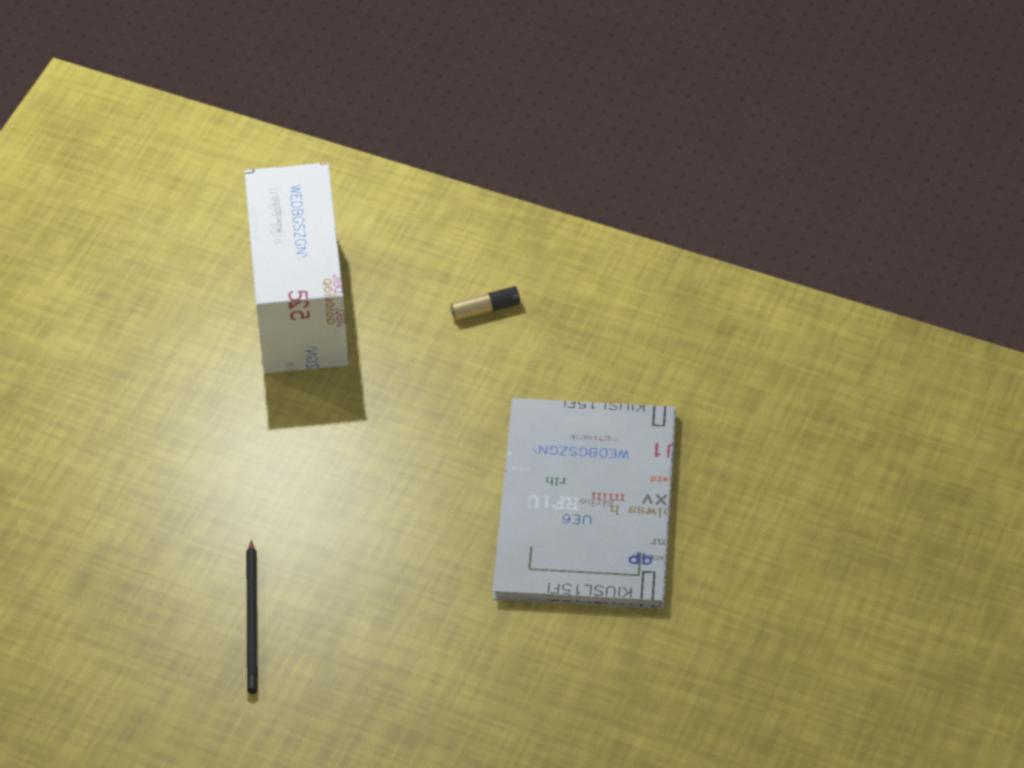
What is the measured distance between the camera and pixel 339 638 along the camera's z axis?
7.456 feet

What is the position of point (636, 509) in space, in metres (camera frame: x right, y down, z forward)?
(0.086, 0.087, 2.327)

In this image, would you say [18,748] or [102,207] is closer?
[18,748]

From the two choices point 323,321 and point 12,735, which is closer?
point 12,735

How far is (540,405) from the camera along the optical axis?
238.8 cm

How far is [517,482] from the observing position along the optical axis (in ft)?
7.689

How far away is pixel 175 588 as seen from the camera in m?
2.301

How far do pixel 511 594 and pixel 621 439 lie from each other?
15.2 cm

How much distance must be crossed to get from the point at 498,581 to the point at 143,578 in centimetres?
24.5

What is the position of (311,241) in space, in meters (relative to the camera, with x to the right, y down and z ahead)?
(-0.144, -0.102, 2.400)

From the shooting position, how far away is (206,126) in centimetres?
258.1

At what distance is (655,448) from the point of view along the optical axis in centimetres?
236.1

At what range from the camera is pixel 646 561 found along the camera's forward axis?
2.298 metres

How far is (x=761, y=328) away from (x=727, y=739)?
14.15 inches

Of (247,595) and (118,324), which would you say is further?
(118,324)

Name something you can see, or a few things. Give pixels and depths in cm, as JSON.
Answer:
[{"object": "book", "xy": [585, 503], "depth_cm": 233.1}, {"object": "pen", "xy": [251, 619], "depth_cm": 227.4}]

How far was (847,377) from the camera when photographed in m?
2.413

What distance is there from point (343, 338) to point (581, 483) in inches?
8.13
